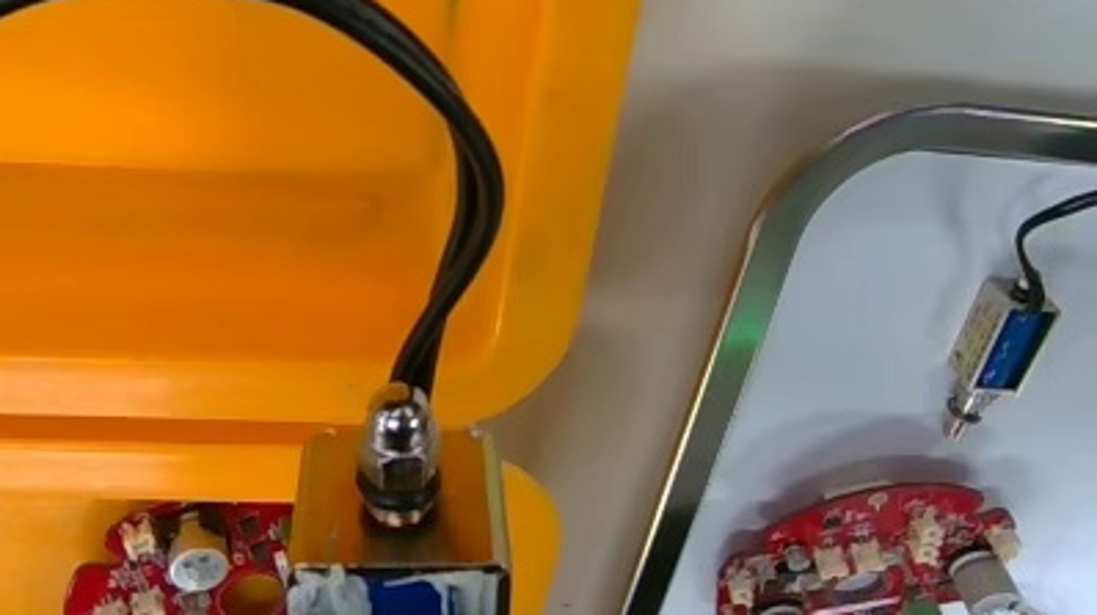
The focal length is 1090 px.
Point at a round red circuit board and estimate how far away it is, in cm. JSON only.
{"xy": [850, 566], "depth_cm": 32.4}
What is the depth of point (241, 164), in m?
0.260
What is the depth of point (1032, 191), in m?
0.281
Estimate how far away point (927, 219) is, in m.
0.282
